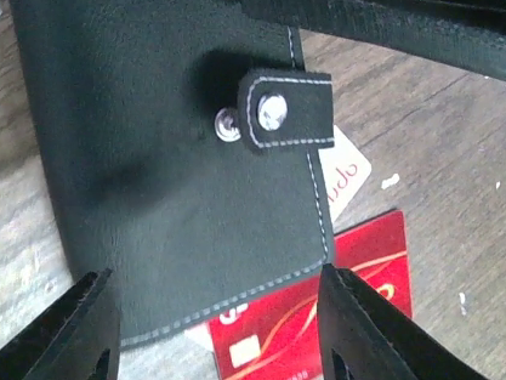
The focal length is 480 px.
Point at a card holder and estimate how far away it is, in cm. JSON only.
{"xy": [137, 40], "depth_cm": 11.3}
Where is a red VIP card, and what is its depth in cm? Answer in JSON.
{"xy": [265, 339], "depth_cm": 16.9}
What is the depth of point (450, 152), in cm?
19.1
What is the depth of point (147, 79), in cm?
11.6
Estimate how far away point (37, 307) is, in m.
0.14
